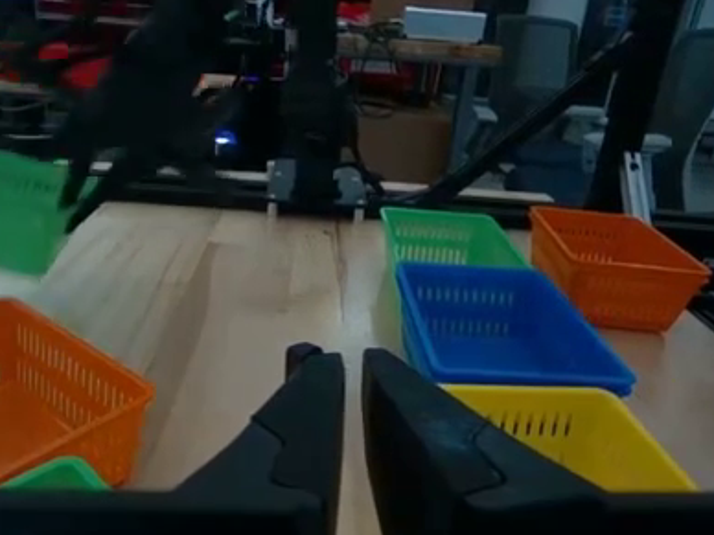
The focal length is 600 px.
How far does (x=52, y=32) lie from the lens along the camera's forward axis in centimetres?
36.8

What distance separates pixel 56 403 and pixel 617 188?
0.640m

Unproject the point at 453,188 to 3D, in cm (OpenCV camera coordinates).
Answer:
(11.8, -9.8, 75.6)

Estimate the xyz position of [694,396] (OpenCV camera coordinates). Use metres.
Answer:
(0.250, 0.096, 0.460)

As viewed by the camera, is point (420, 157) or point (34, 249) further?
point (420, 157)

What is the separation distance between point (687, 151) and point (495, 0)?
7.186 feet

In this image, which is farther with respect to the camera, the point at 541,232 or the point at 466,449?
the point at 541,232

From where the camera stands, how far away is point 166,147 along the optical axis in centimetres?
41.1

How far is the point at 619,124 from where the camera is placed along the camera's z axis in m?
0.692

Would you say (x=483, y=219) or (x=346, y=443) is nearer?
(x=346, y=443)

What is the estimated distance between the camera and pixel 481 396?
0.316m

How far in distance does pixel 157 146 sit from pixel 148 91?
0.127 feet

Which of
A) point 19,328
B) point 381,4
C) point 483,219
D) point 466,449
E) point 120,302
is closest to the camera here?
point 466,449

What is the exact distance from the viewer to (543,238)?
1.955 ft

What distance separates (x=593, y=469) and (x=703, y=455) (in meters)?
0.123

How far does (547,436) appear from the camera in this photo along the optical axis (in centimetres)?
32.7

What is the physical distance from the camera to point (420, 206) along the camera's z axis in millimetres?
768

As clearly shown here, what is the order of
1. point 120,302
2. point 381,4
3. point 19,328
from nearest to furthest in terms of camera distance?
point 19,328 < point 120,302 < point 381,4

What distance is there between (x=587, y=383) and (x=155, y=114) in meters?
0.320

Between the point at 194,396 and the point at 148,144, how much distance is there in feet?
0.580

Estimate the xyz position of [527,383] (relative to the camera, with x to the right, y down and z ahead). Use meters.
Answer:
(0.097, 0.067, 0.349)

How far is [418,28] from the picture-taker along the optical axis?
2.368m

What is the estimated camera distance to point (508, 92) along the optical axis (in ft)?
8.387
